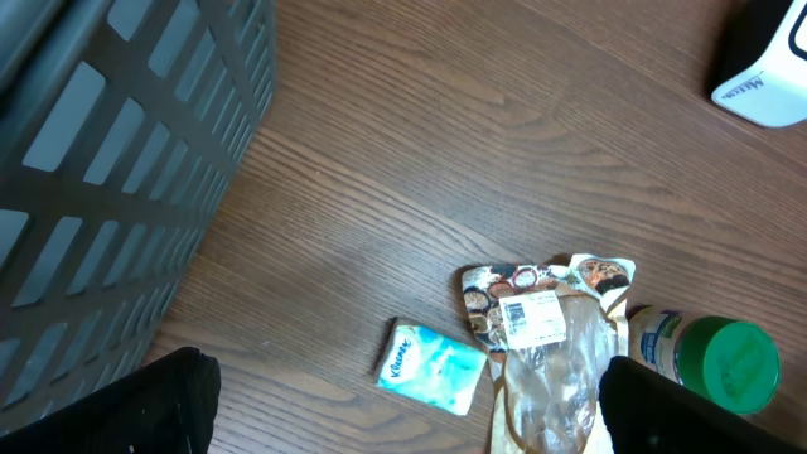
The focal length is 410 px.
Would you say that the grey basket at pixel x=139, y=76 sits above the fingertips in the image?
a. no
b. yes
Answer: b. yes
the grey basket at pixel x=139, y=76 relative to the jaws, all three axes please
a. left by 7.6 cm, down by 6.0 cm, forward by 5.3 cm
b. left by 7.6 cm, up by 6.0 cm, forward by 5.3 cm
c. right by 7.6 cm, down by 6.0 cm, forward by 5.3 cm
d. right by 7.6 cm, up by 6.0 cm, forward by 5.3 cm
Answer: b. left by 7.6 cm, up by 6.0 cm, forward by 5.3 cm
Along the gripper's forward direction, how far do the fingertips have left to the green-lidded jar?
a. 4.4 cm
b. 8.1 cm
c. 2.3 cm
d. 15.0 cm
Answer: d. 15.0 cm
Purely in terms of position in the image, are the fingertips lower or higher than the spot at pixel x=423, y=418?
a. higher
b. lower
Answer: a. higher
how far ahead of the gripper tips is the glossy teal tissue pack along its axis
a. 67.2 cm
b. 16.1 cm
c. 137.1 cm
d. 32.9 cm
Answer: b. 16.1 cm
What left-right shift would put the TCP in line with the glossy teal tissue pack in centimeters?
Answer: Right by 2.0 cm
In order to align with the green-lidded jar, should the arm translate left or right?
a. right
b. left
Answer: a. right
